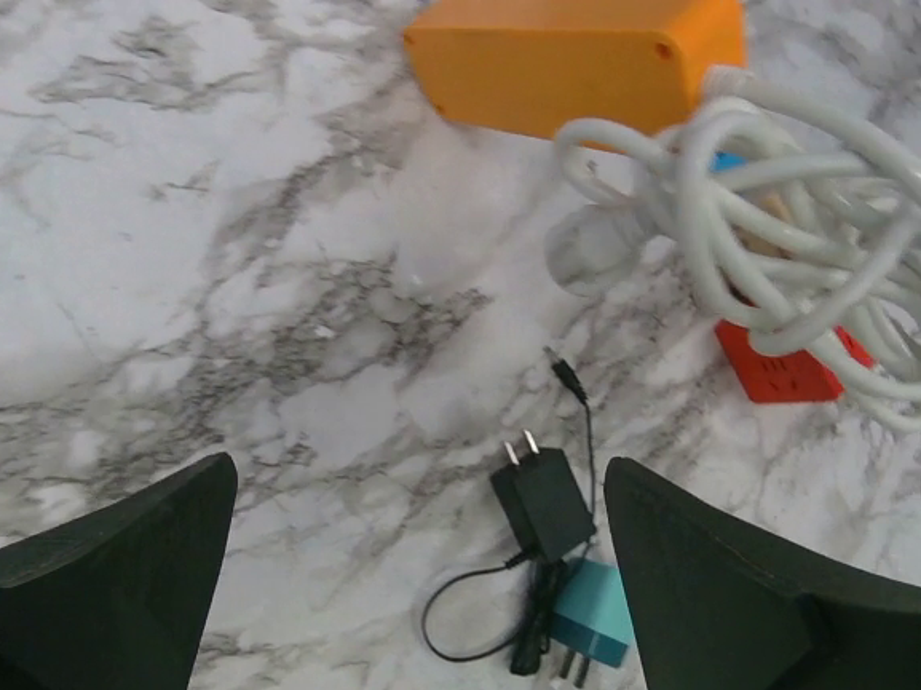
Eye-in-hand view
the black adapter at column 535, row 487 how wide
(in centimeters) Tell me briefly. I'd estimate 3.9 cm.
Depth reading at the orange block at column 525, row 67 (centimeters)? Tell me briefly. That's 25.2 cm.
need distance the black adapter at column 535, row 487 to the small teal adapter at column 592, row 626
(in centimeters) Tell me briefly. Around 7.2 cm.
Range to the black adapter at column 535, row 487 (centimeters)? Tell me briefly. Approximately 30.9 cm.
